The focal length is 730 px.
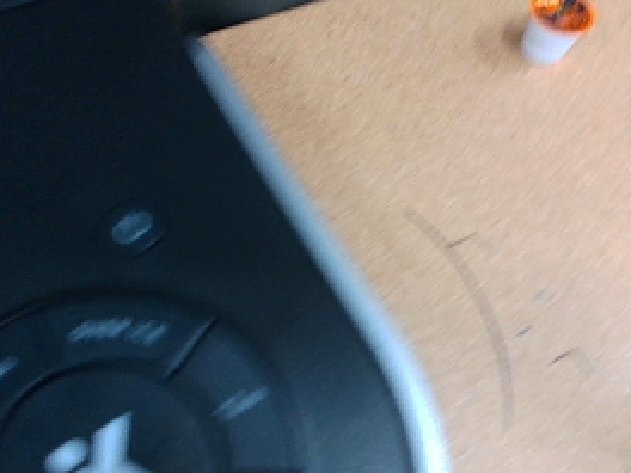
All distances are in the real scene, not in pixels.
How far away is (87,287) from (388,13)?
48.9 centimetres

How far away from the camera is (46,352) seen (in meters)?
0.136

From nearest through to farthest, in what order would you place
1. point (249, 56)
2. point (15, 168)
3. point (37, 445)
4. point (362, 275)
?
point (37, 445) → point (15, 168) → point (362, 275) → point (249, 56)

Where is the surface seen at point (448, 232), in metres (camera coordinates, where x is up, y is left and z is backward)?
(0.002, -0.092, -0.501)

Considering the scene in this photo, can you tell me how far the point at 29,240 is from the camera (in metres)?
0.145

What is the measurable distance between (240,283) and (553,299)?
1.261ft

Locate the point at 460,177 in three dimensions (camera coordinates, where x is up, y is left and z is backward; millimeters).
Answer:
(42, -104, -522)

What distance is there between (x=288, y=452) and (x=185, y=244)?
4.5 centimetres

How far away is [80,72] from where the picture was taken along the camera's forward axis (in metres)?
0.164

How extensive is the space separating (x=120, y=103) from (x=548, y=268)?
39.5 cm

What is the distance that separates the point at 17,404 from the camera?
5.19 inches

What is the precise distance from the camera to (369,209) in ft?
1.652

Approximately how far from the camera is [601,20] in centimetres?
60.4

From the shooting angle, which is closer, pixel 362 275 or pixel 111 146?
pixel 111 146

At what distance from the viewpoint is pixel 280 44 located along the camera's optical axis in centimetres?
55.7

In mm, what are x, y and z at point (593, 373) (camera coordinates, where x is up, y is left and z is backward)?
(-88, -178, -468)

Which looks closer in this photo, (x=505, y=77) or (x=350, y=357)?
(x=350, y=357)

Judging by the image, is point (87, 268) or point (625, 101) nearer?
point (87, 268)

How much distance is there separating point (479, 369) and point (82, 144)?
35.7 centimetres

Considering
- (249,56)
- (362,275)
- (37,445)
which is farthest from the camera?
(249,56)

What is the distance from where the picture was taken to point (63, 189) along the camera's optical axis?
151 millimetres

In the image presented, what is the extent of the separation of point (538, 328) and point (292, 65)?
0.853ft

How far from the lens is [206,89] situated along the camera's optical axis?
0.166m
